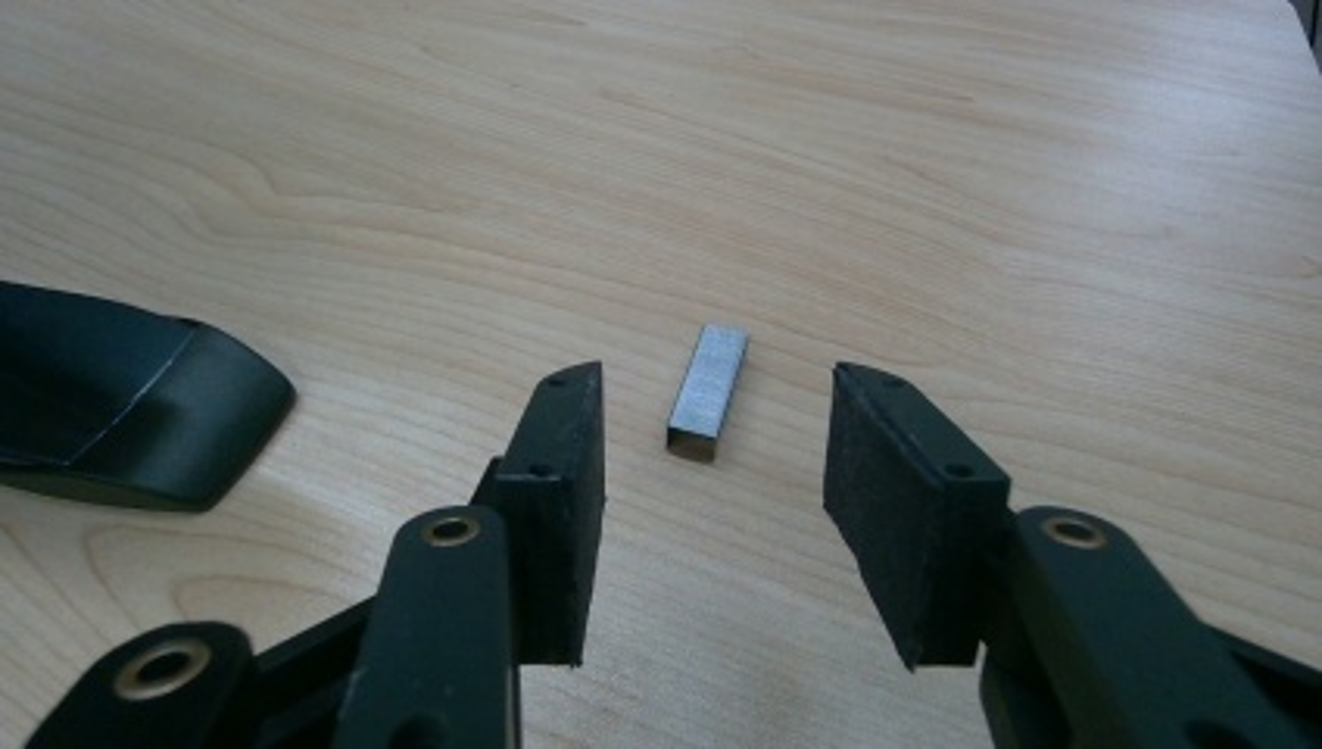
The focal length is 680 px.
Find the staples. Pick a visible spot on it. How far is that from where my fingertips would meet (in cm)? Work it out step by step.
Where the fingertips would meet: pixel (713, 413), depth ≈ 11.2 cm
Staples: pixel (709, 388), depth ≈ 16.9 cm
Forward = object depth − fingertip depth = 16.9 − 11.2 = 5.7 cm
Right of the fingertips ≈ 0.3 cm
Down from the fingertips ≈ -0.3 cm
Distance = √(forward² + right² + down²) = √(5.7² + 0.3² + (-0.3)²) = 5.7 cm
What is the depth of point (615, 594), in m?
0.145
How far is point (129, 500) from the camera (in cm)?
15.5
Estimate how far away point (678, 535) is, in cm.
15.5
